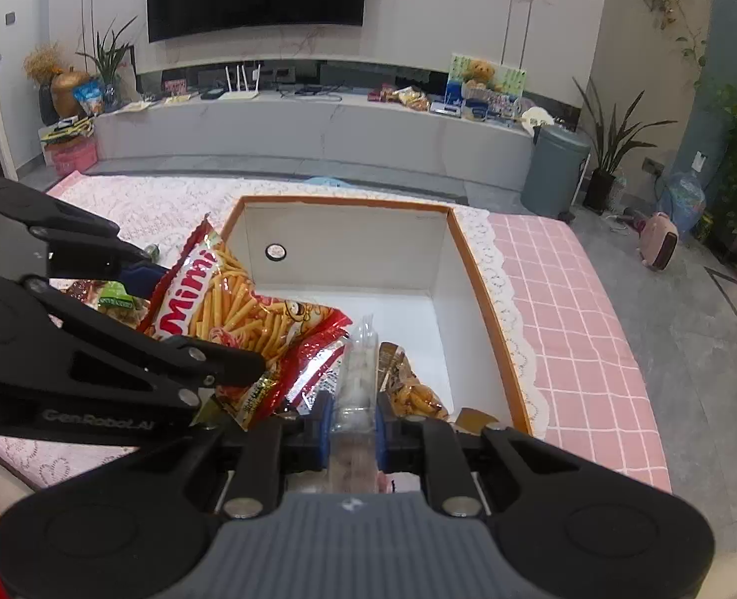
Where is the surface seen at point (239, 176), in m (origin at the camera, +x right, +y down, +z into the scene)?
(-0.574, -0.556, 1.552)

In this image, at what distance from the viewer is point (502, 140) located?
58.85 inches

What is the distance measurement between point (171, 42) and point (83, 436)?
2.289 metres

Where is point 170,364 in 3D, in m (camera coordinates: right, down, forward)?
(-0.064, 0.021, 0.107)

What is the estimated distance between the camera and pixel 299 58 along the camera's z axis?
1579 mm

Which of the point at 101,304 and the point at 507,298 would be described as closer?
the point at 101,304

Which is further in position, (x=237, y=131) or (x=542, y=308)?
(x=237, y=131)

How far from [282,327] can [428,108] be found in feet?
5.446

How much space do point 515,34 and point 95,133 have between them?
2346 mm

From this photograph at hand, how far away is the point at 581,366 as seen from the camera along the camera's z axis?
0.366 meters

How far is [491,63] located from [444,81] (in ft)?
0.871

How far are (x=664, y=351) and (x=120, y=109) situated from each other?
2.770 meters

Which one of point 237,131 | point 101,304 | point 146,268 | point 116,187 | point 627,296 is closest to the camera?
point 146,268

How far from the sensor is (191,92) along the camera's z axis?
1.685 m

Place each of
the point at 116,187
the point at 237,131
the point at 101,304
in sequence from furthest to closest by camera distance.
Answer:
the point at 237,131, the point at 116,187, the point at 101,304

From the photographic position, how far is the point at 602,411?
322mm

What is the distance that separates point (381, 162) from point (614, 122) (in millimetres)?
1210

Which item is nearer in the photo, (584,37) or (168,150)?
(584,37)

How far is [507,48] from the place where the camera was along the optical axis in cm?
140.5

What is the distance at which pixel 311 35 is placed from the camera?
148.3 centimetres

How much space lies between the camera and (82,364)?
7.7 cm

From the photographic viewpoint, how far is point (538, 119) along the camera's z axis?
1441 mm

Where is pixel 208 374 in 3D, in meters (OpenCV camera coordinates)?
(-0.057, 0.027, 0.124)
